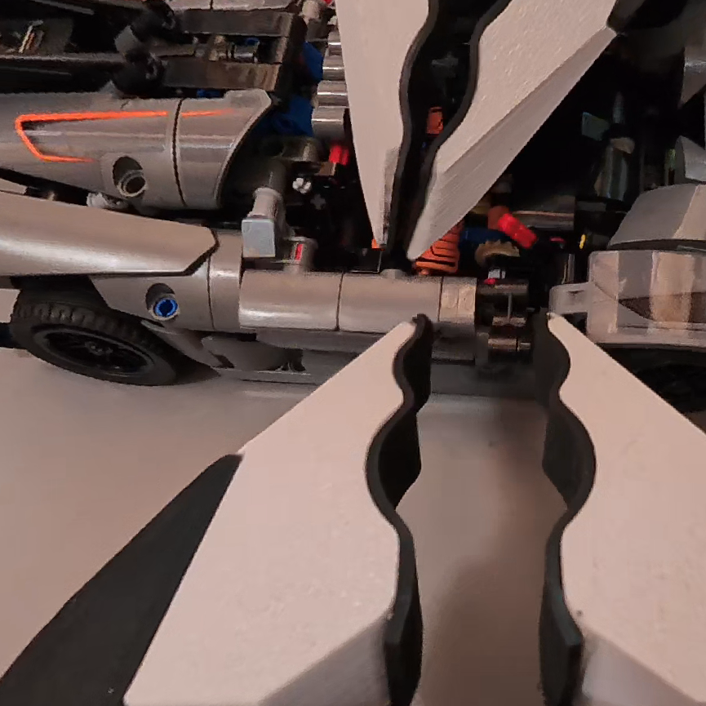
(1) How far is pixel 250,333 to pixel 274,449 in meters?
Solution: 0.081
(2) How much further away from here is pixel 30,523 than pixel 274,449 in meters?
Solution: 0.116
(3) Let me know the depth of pixel 254,68. In meters, please.
Solution: 0.167
(4) What is the distance between pixel 499,617 and pixel 254,68, measured point to point in meters?
Solution: 0.150
(5) How do pixel 250,333 and pixel 499,143 compare, which is closer to the camera?
Solution: pixel 499,143
(6) What's the 3D distance pixel 499,143 to pixel 100,482 in meters?
Solution: 0.153
(7) For this image, determine the depth of pixel 100,482. In meters, please.
Solution: 0.214
